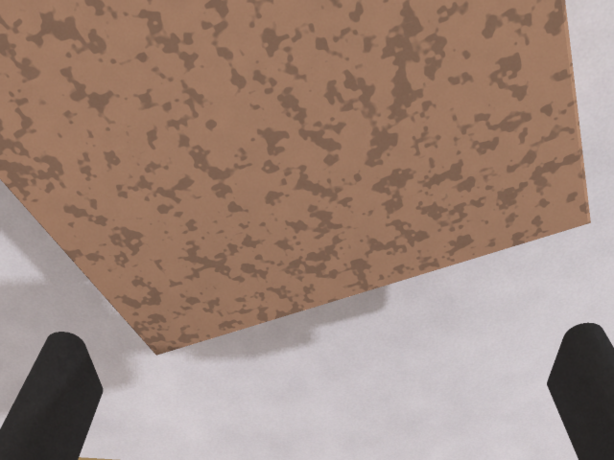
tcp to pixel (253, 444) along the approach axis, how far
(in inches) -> approx. 1.5 inches
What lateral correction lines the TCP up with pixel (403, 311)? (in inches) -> 1.0 inches to the right
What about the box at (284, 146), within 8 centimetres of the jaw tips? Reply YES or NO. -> YES
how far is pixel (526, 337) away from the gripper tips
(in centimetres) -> approx. 8.6 centimetres
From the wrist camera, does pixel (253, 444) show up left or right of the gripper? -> left
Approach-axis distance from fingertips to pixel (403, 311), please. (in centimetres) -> approx. 3.9 centimetres
